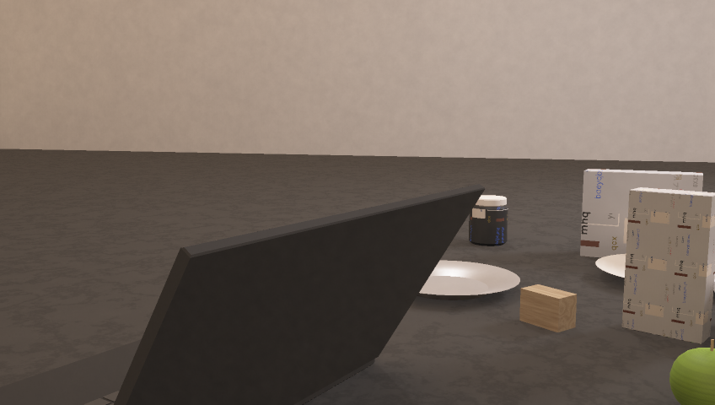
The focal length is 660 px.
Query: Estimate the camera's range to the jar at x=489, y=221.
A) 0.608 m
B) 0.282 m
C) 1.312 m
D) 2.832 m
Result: C
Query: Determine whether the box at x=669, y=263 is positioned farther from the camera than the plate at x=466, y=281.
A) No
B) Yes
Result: A
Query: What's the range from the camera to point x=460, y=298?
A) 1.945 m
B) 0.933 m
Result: B
